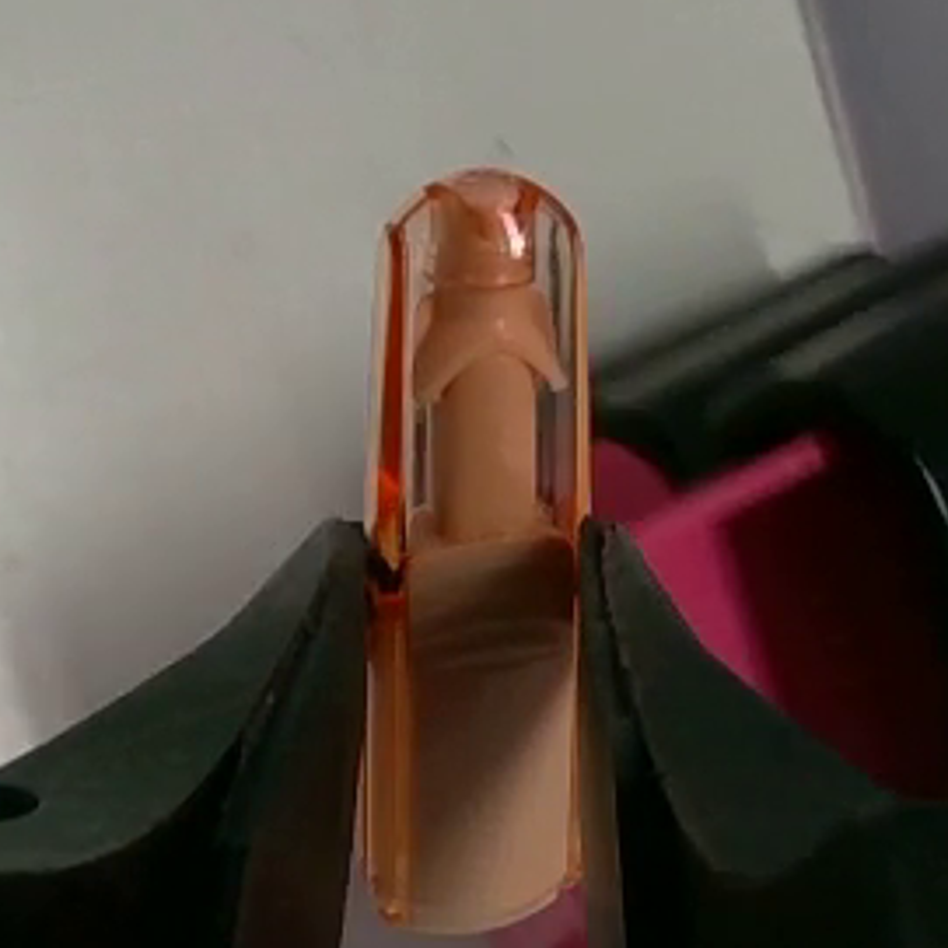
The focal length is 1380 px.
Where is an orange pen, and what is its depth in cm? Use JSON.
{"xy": [480, 449], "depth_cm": 13.4}
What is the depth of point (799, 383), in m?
0.286
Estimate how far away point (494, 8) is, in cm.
45.1
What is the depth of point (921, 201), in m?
0.552
